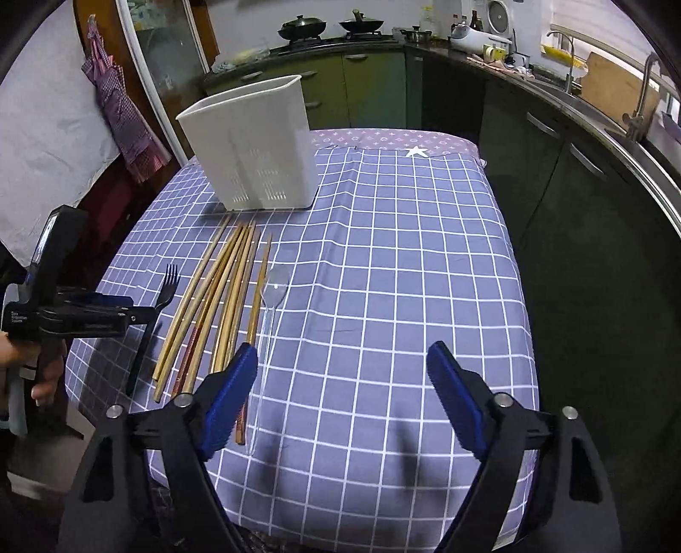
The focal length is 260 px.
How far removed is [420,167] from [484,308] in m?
0.233

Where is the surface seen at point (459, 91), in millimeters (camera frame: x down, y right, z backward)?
(-798, 508, -799)

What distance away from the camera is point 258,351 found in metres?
0.220

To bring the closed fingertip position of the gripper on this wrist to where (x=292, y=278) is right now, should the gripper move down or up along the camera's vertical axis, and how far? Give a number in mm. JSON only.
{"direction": "up", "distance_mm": 39}

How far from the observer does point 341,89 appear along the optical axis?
1.339 m

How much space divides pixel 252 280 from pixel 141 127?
4.015 ft

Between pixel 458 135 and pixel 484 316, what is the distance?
1.102 m

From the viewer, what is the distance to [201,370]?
214 millimetres

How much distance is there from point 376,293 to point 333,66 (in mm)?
1625

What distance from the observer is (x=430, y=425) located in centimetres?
16.7

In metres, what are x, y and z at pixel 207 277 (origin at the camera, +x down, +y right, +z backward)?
(-0.005, -0.147, -0.270)

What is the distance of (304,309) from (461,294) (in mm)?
146

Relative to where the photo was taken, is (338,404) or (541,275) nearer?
(338,404)

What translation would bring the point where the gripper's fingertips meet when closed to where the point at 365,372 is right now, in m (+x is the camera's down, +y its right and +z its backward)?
(0.036, 0.021, -0.070)

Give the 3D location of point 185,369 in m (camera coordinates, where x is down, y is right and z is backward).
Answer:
(0.085, -0.147, -0.212)

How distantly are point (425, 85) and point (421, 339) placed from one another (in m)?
1.468

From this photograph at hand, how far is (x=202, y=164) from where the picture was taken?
0.270 m

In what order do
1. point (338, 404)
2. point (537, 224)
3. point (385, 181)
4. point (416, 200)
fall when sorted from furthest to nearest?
point (537, 224), point (385, 181), point (416, 200), point (338, 404)

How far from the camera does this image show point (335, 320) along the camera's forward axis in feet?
0.750

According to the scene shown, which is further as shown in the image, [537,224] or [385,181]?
[537,224]

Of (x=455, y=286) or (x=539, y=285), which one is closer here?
(x=455, y=286)

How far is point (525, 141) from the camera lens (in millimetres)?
552

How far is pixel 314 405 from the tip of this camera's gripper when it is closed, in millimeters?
87

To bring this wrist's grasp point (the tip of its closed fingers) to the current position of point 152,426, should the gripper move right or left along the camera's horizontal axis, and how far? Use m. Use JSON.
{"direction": "left", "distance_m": 0.060}

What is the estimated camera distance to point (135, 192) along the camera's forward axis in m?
1.125

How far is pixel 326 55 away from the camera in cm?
113.1

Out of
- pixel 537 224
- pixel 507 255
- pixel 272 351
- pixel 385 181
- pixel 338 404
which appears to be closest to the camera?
pixel 338 404
